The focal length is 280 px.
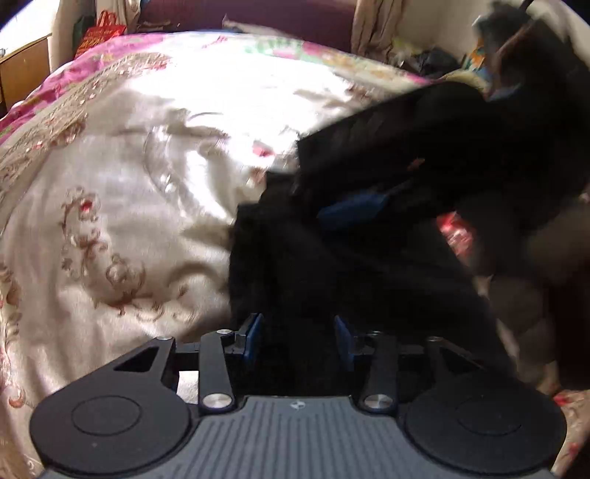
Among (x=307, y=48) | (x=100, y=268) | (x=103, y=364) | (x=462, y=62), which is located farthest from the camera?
(x=462, y=62)

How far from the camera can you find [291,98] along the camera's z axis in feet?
1.464

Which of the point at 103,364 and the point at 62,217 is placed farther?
the point at 62,217

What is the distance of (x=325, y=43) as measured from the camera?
5.050 ft

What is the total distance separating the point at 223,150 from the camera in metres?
0.292

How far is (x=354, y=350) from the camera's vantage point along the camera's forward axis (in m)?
0.093

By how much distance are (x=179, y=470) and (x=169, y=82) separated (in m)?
0.531

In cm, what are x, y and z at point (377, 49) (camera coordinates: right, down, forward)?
(59.8, -154.4, 156.2)

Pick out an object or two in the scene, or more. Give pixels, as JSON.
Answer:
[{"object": "pants", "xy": [332, 265]}]

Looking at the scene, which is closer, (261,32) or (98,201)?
(98,201)

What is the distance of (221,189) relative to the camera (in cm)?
24.9

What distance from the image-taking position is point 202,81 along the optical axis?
413 millimetres

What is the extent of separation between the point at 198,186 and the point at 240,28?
1.732 m

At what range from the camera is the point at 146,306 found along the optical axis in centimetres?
16.9

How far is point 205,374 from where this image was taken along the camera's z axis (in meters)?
0.071

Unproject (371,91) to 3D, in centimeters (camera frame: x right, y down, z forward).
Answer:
(18.6, -41.4, 59.0)

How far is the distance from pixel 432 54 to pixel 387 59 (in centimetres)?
46.6

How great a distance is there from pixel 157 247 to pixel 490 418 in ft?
0.731
